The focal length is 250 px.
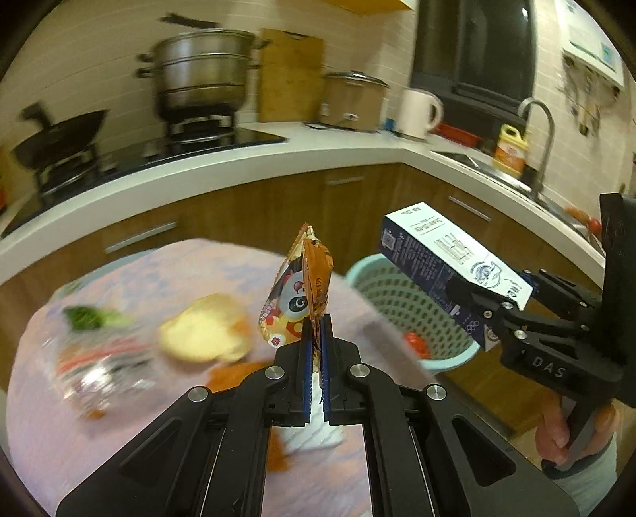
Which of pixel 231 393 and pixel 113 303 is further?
pixel 113 303

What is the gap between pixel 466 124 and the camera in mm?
920

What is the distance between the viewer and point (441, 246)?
164 millimetres

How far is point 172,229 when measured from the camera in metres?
0.382

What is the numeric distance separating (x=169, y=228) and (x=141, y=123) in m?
0.605

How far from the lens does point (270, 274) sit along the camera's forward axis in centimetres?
32.0

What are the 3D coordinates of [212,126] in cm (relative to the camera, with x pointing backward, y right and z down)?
(-55.6, -29.2, -38.1)

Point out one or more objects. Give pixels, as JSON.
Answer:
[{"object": "table", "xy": [136, 425]}, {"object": "wrapper", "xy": [306, 294]}]

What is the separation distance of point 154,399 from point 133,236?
290 millimetres

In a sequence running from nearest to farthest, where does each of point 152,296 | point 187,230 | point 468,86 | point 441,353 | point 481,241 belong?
point 152,296, point 187,230, point 441,353, point 481,241, point 468,86

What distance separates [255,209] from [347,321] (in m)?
0.322

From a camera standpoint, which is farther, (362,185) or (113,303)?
(362,185)

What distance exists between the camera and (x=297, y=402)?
6.9 cm

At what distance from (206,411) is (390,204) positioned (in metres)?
0.852

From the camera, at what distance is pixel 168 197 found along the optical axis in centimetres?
33.9

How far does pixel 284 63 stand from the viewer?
759mm

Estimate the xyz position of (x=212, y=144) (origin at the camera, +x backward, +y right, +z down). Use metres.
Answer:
(-0.448, -0.228, -0.257)

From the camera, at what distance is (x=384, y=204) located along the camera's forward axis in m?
0.799
